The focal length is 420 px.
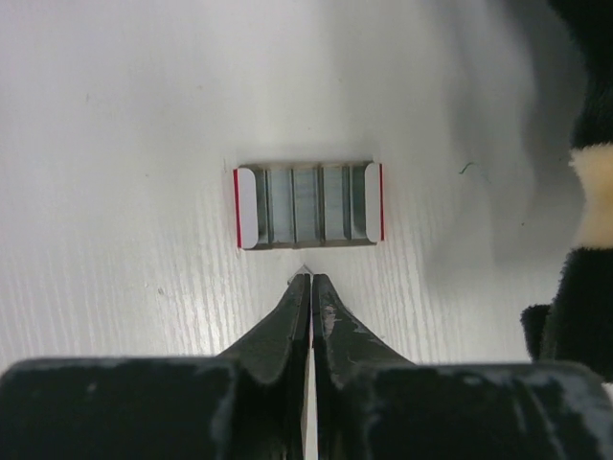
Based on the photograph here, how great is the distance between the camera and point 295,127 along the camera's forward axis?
0.676 feet

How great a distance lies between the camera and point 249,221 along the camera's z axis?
0.205 m

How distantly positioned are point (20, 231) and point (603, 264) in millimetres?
250

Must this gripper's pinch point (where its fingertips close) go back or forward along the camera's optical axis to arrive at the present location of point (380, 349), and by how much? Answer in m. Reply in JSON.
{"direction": "back", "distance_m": 0.067}

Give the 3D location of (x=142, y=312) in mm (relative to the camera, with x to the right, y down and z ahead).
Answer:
(-82, 41, 208)

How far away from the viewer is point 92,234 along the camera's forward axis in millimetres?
206

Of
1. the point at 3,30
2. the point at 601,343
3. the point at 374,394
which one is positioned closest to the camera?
the point at 374,394

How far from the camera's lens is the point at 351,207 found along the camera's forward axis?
0.205m

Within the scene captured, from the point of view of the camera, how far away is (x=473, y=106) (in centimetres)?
20.8

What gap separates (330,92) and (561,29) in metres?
0.124

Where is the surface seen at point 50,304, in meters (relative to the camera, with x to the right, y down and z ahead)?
(-0.127, 0.037, 0.207)

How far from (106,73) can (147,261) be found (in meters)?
0.093

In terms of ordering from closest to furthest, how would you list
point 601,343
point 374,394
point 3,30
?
1. point 374,394
2. point 601,343
3. point 3,30

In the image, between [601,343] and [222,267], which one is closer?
[601,343]

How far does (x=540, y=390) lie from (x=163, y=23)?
222 millimetres

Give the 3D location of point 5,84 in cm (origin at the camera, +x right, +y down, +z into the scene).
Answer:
(-14.5, -7.0, 20.1)

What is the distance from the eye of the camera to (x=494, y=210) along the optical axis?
0.693ft

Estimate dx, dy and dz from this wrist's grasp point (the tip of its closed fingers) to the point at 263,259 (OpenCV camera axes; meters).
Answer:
(-0.023, -0.004, 0.059)

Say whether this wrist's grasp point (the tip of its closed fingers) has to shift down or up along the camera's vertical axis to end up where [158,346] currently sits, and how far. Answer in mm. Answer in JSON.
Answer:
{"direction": "down", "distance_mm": 40}

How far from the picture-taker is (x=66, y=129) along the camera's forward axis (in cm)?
20.3

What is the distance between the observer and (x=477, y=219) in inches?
8.31

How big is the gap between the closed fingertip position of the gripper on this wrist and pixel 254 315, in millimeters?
71

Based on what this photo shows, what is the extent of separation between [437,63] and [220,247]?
143 mm

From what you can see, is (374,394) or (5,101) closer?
(374,394)

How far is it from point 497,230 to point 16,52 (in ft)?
0.831

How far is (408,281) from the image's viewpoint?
0.694ft

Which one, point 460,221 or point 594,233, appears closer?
point 594,233
